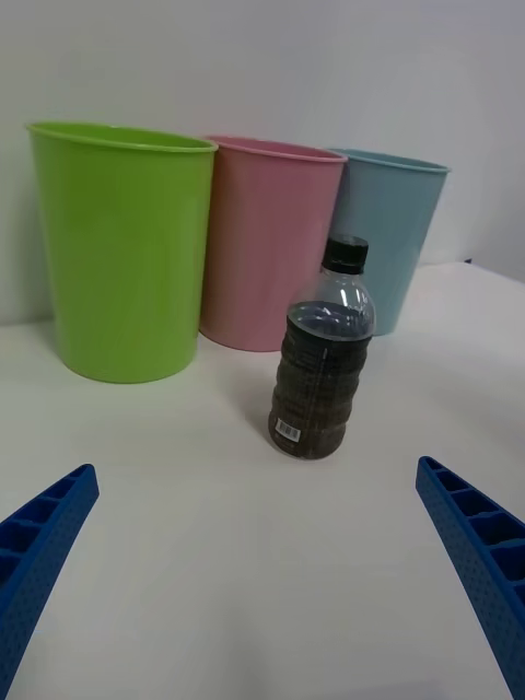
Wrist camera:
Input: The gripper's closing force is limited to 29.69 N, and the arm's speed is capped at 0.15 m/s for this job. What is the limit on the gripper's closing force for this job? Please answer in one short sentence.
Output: The gripper's closing force is limited to 29.69 N.
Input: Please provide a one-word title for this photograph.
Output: Containers
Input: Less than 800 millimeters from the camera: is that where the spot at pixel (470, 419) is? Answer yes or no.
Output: yes
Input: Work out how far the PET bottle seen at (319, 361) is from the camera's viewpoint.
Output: 322 millimeters
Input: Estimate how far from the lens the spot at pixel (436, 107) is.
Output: 709 millimeters
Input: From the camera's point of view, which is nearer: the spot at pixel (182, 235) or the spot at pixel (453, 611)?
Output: the spot at pixel (453, 611)
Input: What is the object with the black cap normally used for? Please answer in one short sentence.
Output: It is normally used for holding a liquid, such as a drink.
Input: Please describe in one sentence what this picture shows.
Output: A bottle with a black cap stands on a white surface in front of green, pink and light blue bins, with two blue gripper fingers at the lower edges of the view.
